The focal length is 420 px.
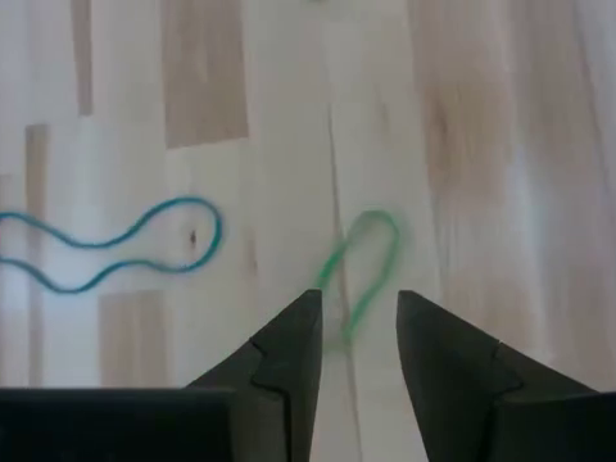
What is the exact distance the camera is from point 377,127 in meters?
0.204

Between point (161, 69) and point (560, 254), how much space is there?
0.224 meters

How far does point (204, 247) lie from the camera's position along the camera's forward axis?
0.708ft

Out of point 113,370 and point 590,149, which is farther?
point 113,370

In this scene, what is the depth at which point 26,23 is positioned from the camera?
0.252m

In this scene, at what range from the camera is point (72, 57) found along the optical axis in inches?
9.56

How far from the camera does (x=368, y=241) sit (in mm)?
200

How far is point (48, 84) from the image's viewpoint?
9.62 inches

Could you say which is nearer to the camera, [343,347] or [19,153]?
[343,347]

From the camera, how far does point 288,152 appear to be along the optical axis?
21.2 cm

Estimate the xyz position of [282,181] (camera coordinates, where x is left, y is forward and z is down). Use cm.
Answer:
(1.2, 21.1, -2.5)

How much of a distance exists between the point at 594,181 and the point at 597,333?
0.067 m

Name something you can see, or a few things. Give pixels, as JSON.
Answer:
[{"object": "green band", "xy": [358, 275]}, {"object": "larger teal band", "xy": [103, 244]}]

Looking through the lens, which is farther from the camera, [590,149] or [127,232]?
[127,232]

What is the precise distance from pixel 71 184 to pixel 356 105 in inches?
6.41

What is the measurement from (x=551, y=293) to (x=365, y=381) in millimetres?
93

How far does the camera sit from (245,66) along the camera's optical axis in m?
0.221

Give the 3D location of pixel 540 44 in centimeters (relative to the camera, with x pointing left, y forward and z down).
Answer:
(-11.1, 19.3, -8.9)
